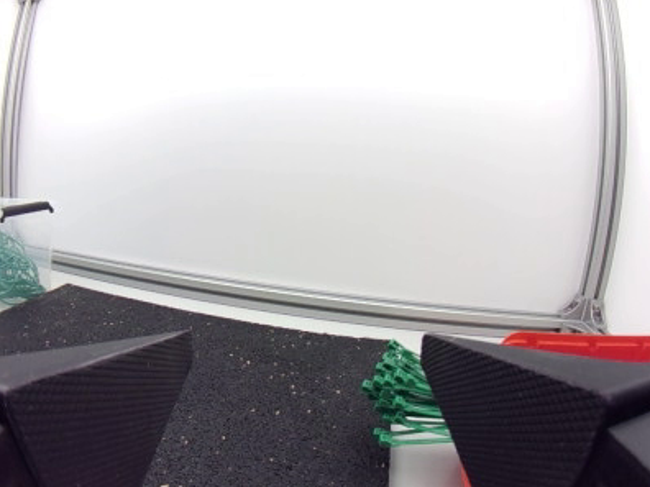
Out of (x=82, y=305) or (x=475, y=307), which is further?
(x=475, y=307)

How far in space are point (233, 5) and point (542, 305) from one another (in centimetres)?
79.8

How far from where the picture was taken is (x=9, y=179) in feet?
2.305

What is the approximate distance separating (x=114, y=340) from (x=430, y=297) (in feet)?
1.664

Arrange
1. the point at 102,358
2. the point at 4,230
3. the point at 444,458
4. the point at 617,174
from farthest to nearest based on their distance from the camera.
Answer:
the point at 617,174 > the point at 4,230 > the point at 444,458 > the point at 102,358

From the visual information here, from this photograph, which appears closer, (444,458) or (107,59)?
(444,458)

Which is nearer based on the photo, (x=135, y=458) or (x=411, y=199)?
(x=135, y=458)

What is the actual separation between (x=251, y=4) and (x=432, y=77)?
35.4 cm

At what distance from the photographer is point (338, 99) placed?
593mm

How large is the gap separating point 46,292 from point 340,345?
53.1cm

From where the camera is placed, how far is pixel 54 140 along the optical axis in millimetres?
698

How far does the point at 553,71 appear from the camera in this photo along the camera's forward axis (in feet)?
1.700

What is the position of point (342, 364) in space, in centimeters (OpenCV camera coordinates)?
(2.2, 15.1, 44.7)

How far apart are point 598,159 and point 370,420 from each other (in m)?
0.584

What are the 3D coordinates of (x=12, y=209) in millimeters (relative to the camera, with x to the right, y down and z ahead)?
(-487, -55, 430)

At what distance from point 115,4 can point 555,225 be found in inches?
39.76

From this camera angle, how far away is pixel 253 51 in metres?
0.596

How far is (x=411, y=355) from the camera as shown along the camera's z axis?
29.8 centimetres

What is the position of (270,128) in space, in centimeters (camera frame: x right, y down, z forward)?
(-9.4, -19.9, 62.0)

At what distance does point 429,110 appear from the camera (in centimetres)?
57.3

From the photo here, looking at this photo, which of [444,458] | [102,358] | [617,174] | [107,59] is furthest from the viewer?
[107,59]

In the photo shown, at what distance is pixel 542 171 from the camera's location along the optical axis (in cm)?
55.7

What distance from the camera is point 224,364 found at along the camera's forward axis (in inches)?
16.42
